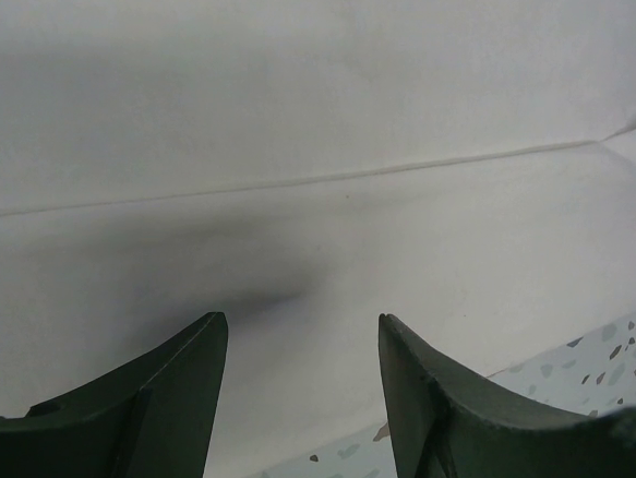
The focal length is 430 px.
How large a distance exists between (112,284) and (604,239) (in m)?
0.268

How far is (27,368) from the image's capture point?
0.446 ft

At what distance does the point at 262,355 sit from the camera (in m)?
0.173

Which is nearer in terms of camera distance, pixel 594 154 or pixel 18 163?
pixel 18 163

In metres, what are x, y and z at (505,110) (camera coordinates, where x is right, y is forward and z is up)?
(0.083, 0.187, 0.057)

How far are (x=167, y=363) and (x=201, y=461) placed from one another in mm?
38

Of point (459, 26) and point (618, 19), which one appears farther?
point (618, 19)

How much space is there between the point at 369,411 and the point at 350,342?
1.87 inches

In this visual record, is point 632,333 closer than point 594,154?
No

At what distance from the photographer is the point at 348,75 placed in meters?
0.151

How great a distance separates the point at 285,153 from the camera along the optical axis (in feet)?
0.492

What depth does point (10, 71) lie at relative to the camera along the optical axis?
11.1 cm

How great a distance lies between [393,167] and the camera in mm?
171

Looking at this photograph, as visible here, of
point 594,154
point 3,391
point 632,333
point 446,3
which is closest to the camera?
point 3,391

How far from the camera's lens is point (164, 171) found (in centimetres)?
13.5

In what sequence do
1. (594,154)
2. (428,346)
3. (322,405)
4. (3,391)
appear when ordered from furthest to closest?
(594,154), (322,405), (3,391), (428,346)

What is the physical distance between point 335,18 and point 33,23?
0.087m

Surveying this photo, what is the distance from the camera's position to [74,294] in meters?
0.135

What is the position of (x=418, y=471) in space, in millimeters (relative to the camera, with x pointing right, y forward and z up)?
(21, 88, -50)

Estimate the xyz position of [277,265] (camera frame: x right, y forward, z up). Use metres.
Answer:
(-0.015, 0.163, -0.010)

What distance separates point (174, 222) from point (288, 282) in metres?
0.050

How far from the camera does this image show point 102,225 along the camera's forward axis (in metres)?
0.132
